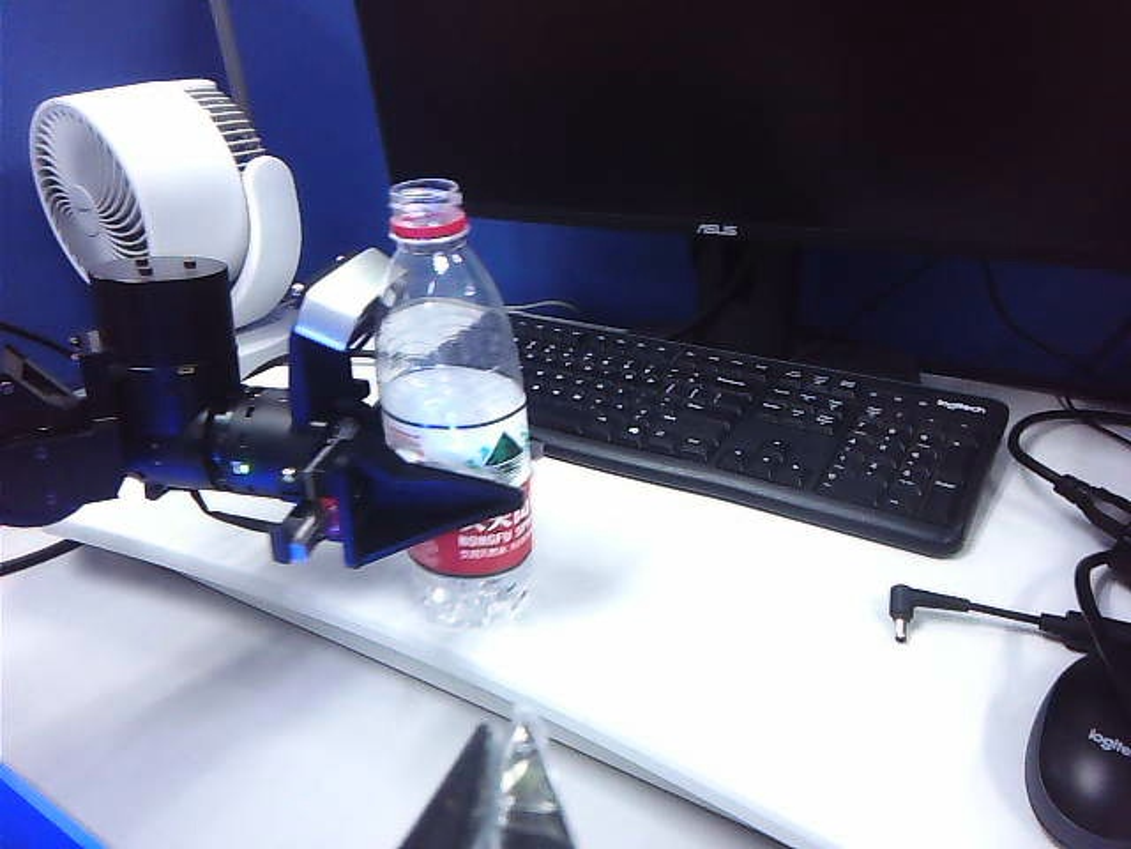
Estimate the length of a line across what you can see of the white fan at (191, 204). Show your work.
Real size ≈ 24.4 cm
Edge pixels: (52, 227), (295, 188)
Size in pixels = √((295 - 52)² + (227 - 188)²) = 246 px
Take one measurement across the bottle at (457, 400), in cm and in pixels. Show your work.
Real size ≈ 6.4 cm
Edge pixels: (382, 410), (523, 393)
Size in pixels = √((523 - 382)² + (410 - 393)²) = 142 px
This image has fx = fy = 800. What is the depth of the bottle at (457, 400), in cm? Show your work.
Depth = focal length × real size / size in pixels = 800 × 6.4 / 142 = 36.1 cm
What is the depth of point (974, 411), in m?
0.530
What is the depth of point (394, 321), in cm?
34.2
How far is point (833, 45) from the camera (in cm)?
47.1
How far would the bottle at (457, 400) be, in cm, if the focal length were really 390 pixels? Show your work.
Depth = focal length × real size / size in pixels = 390 × 6.4 / 142 = 17.6 cm
